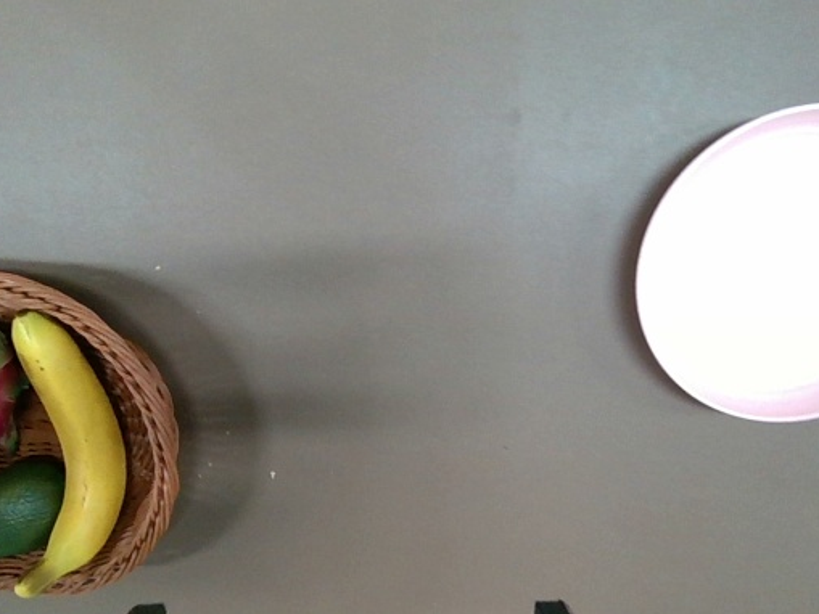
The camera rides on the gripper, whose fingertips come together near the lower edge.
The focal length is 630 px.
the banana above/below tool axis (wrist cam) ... Up by 2.3 cm.
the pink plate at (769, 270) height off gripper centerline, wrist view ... Up by 10.7 cm.
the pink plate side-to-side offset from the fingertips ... Right by 25.8 cm.
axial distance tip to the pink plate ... 25.0 cm.
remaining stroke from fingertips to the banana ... 26.7 cm.
